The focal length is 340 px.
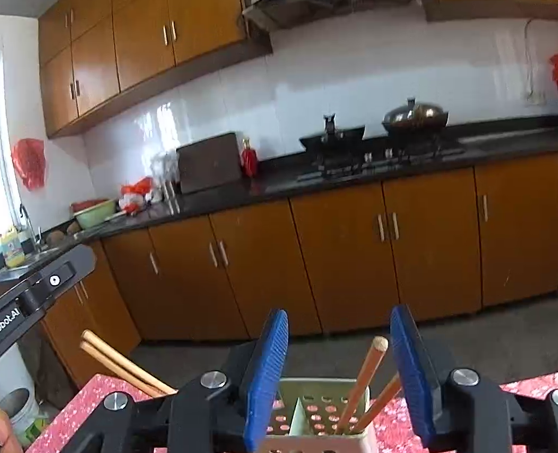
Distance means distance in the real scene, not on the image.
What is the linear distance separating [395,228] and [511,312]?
732 millimetres

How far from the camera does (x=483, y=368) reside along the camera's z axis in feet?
3.439

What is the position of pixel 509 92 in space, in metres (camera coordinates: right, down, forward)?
(1.260, -0.779, 1.460)

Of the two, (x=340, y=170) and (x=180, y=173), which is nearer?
(x=340, y=170)

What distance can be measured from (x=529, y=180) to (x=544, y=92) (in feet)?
2.721

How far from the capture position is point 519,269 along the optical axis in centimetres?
121.7

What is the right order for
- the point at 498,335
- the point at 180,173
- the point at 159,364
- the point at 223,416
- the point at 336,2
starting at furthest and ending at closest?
the point at 180,173, the point at 159,364, the point at 336,2, the point at 498,335, the point at 223,416

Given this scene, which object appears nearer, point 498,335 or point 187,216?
point 498,335

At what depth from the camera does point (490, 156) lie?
1.115 meters

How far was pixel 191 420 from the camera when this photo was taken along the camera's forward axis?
0.217 ft

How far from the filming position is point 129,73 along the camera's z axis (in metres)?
1.652

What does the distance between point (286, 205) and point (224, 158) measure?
743 mm

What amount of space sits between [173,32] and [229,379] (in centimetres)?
186.9

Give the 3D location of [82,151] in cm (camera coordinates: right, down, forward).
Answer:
(-159.6, -58.5, 231.4)

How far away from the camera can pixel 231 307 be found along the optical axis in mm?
1652

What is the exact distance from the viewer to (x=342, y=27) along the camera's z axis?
163.2 centimetres

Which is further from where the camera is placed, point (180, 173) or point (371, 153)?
point (180, 173)

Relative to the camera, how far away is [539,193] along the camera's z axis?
108.9 centimetres

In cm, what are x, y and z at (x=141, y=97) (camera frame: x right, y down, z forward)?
(-92.3, -81.7, 195.0)

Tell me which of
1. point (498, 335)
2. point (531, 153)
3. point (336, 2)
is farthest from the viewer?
point (336, 2)

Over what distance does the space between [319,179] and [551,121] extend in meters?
1.426

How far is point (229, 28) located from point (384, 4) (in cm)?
83.9

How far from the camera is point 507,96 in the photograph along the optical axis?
1472mm
